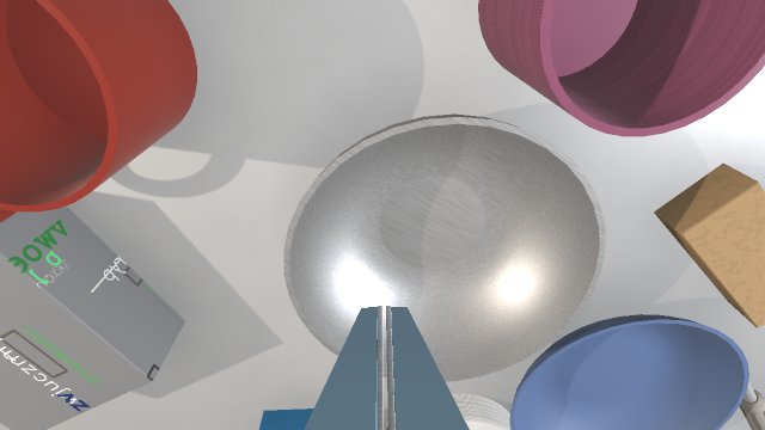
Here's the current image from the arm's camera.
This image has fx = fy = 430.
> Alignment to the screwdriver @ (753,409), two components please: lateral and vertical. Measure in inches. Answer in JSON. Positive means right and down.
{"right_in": 11.2, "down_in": 8.6}
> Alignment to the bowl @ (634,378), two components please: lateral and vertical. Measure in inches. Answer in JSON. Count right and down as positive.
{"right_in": 7.5, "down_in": 7.8}
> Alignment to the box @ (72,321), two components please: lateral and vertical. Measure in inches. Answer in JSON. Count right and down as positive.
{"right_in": -6.5, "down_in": 3.6}
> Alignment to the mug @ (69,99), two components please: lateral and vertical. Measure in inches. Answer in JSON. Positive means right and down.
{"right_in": -6.2, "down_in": -0.6}
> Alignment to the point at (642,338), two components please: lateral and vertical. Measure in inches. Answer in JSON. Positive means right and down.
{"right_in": 7.3, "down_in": 6.2}
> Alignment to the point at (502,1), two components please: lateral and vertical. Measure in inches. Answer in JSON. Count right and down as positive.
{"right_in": 1.8, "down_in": -2.4}
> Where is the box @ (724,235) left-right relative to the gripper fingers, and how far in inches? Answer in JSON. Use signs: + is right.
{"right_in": 7.5}
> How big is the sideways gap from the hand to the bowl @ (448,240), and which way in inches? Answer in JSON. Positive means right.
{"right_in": 1.6}
